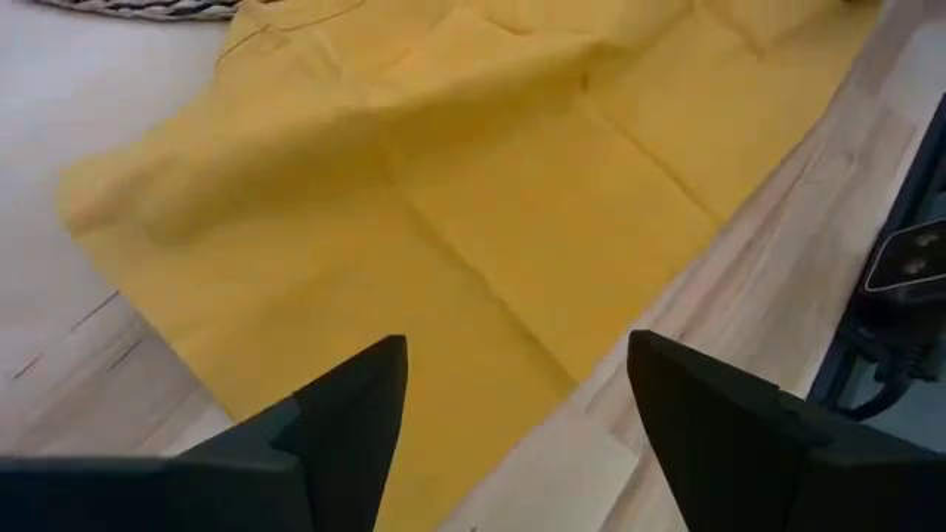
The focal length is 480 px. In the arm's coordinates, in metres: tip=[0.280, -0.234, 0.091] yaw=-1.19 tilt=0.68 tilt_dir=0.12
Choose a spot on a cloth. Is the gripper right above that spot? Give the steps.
Cloth: pixel (448, 172)
Spot straight below the gripper: (455, 385)
Offset right in the image ≈ -0.004 m
Offset up in the image ≈ 0.101 m
Image right, in the arm's axes = (cos(yaw), sin(yaw)) = (cos(-1.19), sin(-1.19)) = (0.372, -0.928)
Image up, in the arm's axes = (-sin(yaw), cos(yaw)) = (0.928, 0.372)
Move = offset right * image right + offset up * image up = -0.004 * (0.372, -0.928) + 0.101 * (0.928, 0.372) = (0.092, 0.041) m
New position = tip + move = (0.280, -0.234) + (0.092, 0.041) = (0.372, -0.193) m
Distance to move = sqrt(0.092^2 + 0.041^2) = 0.101 m
Lined up (within 0.02 m)? 0.101 >= 0.02, so no
